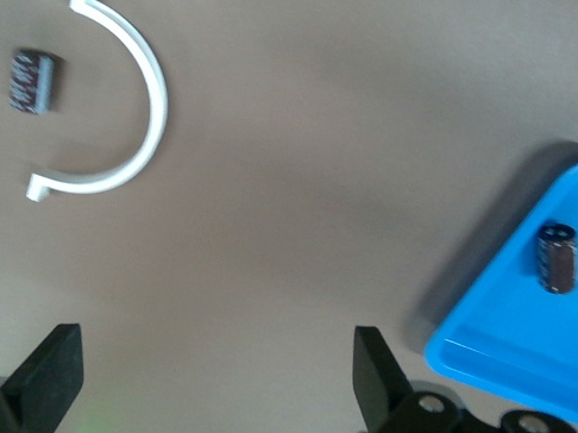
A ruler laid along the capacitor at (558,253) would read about 2.6 inches.
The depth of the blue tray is 19.4 inches.
